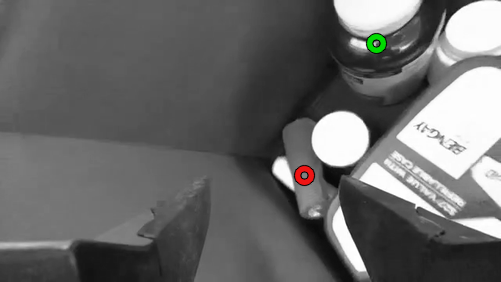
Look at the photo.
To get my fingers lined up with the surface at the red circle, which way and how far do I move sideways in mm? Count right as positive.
+32

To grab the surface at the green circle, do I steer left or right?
right

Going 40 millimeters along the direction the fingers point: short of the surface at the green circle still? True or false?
True

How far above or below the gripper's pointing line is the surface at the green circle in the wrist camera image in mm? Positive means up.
+57

